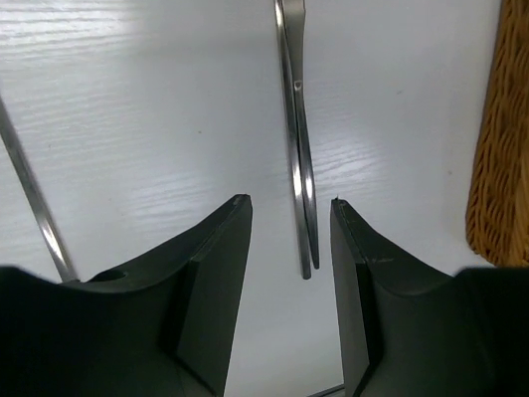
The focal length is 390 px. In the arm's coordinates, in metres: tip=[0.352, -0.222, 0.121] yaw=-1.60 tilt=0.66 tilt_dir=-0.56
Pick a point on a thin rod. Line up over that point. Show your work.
Thin rod: pixel (25, 180)
Where the gripper would land: (233, 139)
Error right in the picture ≈ -0.114 m
Error up in the picture ≈ -0.013 m
Picture right, in the arm's axes = (cos(yaw), sin(yaw)) = (cos(-1.60), sin(-1.60)) = (-0.029, -1.000)
Picture up, in the arm's axes = (-sin(yaw), cos(yaw)) = (1.000, -0.029)
Move = error right × picture right + error up × picture up = -0.114 × (-0.029, -1.000) + (-0.013) × (1.000, -0.029) = (-0.010, 0.114) m
Goal = tip + move = (0.352, -0.222) + (-0.010, 0.114) = (0.342, -0.108) m
Length of the move = √((-0.010)² + 0.114²) = 0.114 m
Lined up before the move (within 0.02 m)? 0.114 ≥ 0.02, so no
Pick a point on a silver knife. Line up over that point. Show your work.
Silver knife: pixel (294, 99)
Where the gripper would land: (233, 139)
Error right in the picture ≈ 0.039 m
Error up in the picture ≈ 0.023 m
Picture right, in the arm's axes = (cos(yaw), sin(yaw)) = (cos(-1.60), sin(-1.60)) = (-0.029, -1.000)
Picture up, in the arm's axes = (-sin(yaw), cos(yaw)) = (1.000, -0.029)
Move = error right × picture right + error up × picture up = 0.039 × (-0.029, -1.000) + 0.023 × (1.000, -0.029) = (0.022, -0.040) m
Goal = tip + move = (0.352, -0.222) + (0.022, -0.040) = (0.374, -0.262) m
Length of the move = √(0.022² + (-0.040)²) = 0.046 m
Lined up before the move (within 0.02 m)? 0.046 ≥ 0.02, so no
